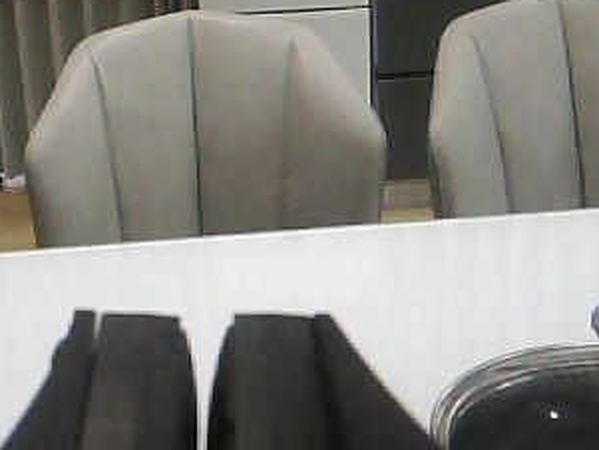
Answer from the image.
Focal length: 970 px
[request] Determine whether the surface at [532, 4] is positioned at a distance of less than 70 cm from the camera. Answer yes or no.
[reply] No.
